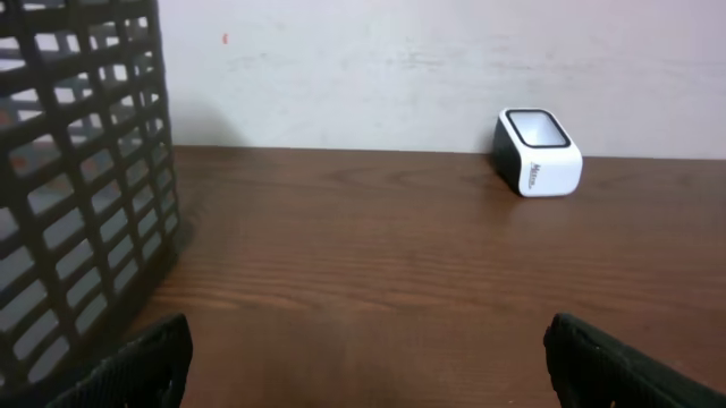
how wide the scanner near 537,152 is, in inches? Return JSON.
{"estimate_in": 4.9}
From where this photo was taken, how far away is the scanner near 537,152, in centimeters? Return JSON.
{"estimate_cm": 46.6}
